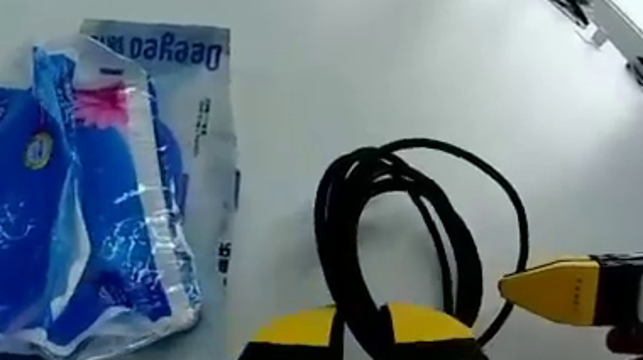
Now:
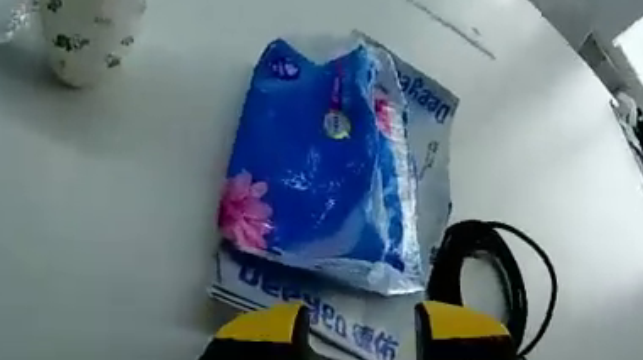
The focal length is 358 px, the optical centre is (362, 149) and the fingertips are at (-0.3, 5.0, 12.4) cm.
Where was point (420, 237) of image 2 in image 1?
[194, 239]
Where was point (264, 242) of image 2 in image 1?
out of view
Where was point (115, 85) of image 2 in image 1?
out of view
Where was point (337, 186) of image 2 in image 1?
[36, 228]
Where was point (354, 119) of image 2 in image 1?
[54, 134]
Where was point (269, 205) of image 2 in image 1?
out of view
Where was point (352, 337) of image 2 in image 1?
out of view
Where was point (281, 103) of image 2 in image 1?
out of view
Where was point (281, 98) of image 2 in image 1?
out of view
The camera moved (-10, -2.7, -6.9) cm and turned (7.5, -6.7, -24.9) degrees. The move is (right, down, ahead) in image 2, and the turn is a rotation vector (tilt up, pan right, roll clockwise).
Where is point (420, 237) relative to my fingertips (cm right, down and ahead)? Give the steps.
In image 1: (194, 239)
Lens distortion: significant, but it mostly cancels in the depth
Corrected for the turn = (194, 239) rotated by (-7.5, 6.7, 24.9) degrees = (207, 213)
Disparity in x = 207 - 420 = -213 px
Pixels from centre = 207 - 362 = -155 px
Depth = (focal length × move right - pixels from centre × move ahead) / disparity = (358 × (-10) - (-155) × (-6.9)) / (-213) = (-3580 - 1069.5) / (-213) = -4649.5 / (-213) = 21.8 cm
Right of the camera ≈ 3.7 cm
Down from the camera ≈ 5.6 cm
From the fingertips = (right, down, depth) - fingertips = (3.7, 5.6, 21.8) - (-0.3, 5.0, 12.4) = (4.0, 0.6, 9.4) cm
Would the fingertips close on that exact spot? no
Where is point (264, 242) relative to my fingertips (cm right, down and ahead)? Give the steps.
In image 1: out of view, so can't triangulate
Estimated depth ≈ 13.5 cm
Right of the camera ≈ -3.9 cm
Down from the camera ≈ 3.7 cm
From the fingertips = (right, down, depth) - fingertips = (-3.9, 3.7, 13.5) - (-0.3, 5.0, 12.4) = (-3.6, -1.3, 1.1) cm
Would the fingertips close on that exact spot? maybe
